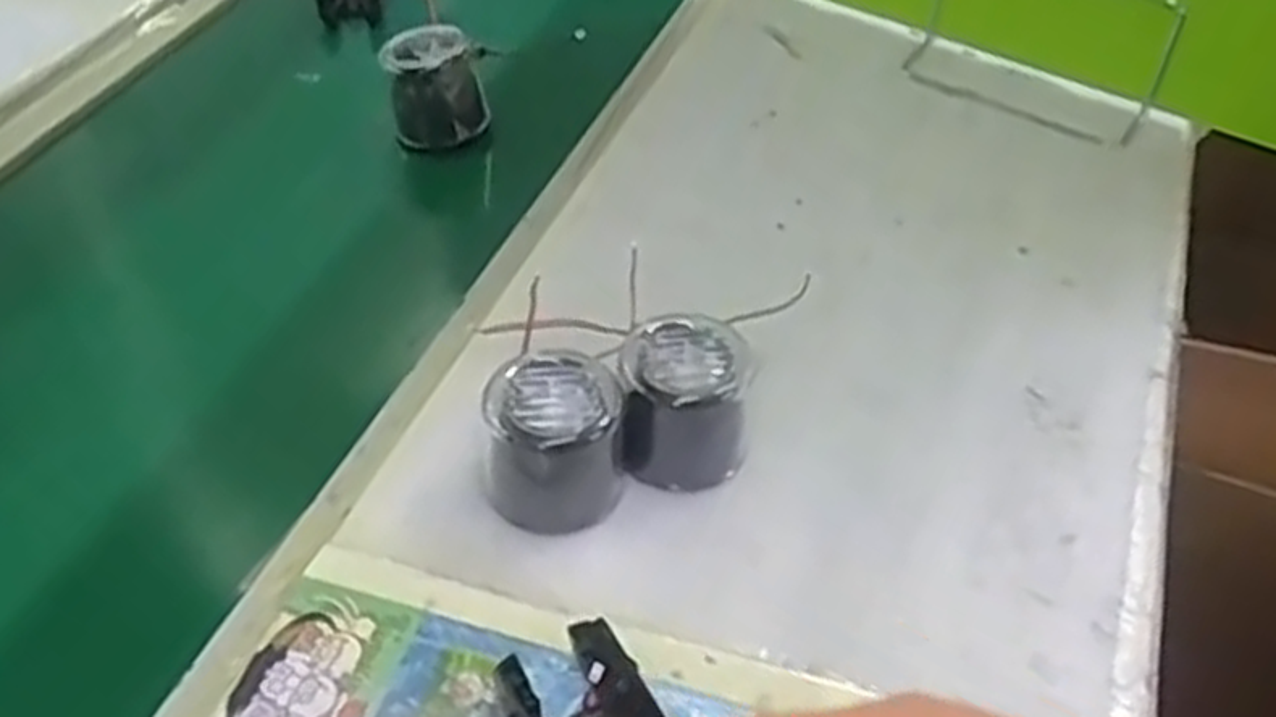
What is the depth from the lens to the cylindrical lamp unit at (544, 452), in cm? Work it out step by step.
Edges: (552, 348), (552, 534)
Real size parallel to the image plane ≈ 7.7 cm
Size in the image = 534 - 348 = 186 px
Focal length ≈ 1170 px
Depth = focal length × real size / size in the image = 1170 × 7.7 / 186 = 48.4 cm
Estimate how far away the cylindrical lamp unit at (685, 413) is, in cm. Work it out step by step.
Edges: (684, 313), (684, 492)
Real size parallel to the image plane ≈ 7.9 cm
Size in the image = 492 - 313 = 179 px
Depth = focal length × real size / size in the image = 1170 × 7.9 / 179 = 51.6 cm
